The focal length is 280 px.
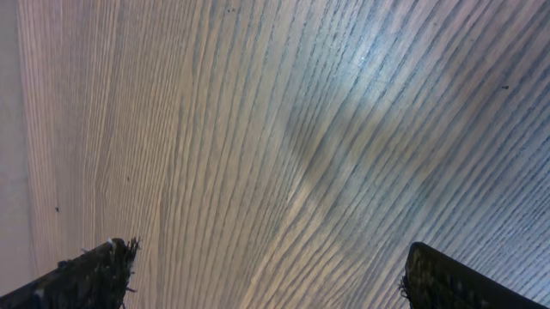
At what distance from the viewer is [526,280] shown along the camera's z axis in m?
0.156

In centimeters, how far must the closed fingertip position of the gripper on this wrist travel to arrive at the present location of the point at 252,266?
16.8

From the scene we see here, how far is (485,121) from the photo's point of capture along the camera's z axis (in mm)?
146

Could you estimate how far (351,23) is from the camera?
16.3 cm

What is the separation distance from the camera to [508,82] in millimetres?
138

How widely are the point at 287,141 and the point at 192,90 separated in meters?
0.091

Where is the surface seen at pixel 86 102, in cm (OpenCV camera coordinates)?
(-20.1, -5.5, 29.9)

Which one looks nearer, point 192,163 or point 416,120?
point 416,120

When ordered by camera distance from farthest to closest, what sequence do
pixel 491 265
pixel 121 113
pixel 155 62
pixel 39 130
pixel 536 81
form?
pixel 39 130, pixel 121 113, pixel 155 62, pixel 491 265, pixel 536 81

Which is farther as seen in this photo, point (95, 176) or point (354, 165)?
point (95, 176)

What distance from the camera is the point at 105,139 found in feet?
0.984

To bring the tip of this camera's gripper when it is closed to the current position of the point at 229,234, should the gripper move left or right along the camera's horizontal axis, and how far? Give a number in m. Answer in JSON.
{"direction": "left", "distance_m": 0.039}

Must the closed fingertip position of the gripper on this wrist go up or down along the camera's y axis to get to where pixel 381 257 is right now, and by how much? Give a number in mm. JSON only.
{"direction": "down", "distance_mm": 37}

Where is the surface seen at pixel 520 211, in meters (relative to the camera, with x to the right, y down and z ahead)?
(0.134, 0.032, 0.149)

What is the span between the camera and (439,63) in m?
0.148

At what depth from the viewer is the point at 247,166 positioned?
0.731 ft

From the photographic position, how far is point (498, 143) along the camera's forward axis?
0.478 feet

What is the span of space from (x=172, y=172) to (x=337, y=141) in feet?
0.531

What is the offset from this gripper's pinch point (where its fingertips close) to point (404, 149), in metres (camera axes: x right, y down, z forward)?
(0.079, -0.037, 0.073)

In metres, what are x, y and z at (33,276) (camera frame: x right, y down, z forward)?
(-0.436, 0.226, 0.505)

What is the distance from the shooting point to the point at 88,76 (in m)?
0.286

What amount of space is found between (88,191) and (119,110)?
5.32 inches

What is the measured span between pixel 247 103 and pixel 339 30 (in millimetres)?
81

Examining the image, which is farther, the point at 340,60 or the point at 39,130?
the point at 39,130

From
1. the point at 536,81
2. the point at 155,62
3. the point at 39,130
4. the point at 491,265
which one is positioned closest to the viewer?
the point at 536,81

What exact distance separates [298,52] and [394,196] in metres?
0.111

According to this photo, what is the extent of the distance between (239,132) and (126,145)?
14.1cm
